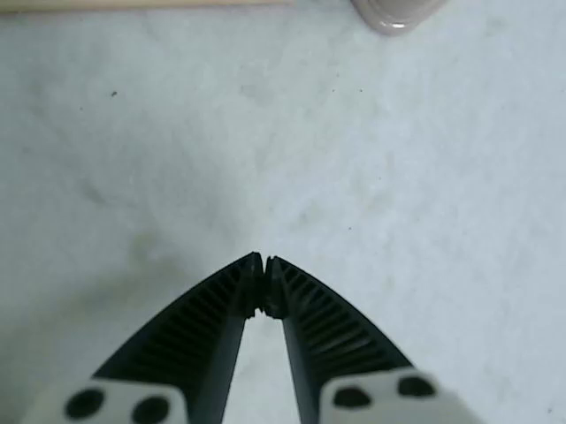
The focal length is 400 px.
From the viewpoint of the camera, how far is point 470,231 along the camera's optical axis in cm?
21.6

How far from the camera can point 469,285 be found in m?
0.22

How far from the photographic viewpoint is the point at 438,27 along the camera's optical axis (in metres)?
0.21

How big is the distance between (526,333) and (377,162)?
14.4 cm

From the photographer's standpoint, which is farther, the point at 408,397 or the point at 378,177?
the point at 378,177

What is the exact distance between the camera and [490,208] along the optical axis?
0.22 m

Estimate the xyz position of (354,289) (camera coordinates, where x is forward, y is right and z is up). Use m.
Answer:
(0.186, 0.029, -0.036)

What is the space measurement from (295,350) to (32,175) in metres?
0.11

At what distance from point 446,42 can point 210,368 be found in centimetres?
20.1

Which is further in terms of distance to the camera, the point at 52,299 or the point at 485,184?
the point at 485,184

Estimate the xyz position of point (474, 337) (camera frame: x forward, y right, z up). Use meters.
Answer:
(0.219, 0.100, -0.069)

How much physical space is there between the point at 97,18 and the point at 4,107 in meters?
0.05

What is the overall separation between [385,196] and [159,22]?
0.402 ft

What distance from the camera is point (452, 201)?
211 mm

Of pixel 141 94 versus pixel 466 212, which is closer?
pixel 141 94

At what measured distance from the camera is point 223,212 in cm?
16.2

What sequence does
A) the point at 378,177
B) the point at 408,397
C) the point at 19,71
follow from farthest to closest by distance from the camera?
the point at 378,177 > the point at 19,71 > the point at 408,397

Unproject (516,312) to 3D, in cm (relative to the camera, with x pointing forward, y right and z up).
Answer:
(23.3, 13.1, -5.8)

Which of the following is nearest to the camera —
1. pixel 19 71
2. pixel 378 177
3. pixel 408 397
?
pixel 408 397

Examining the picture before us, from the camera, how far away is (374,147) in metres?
0.19

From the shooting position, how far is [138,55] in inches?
5.97

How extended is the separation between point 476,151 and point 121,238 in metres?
0.18

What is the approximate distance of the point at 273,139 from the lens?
0.560ft
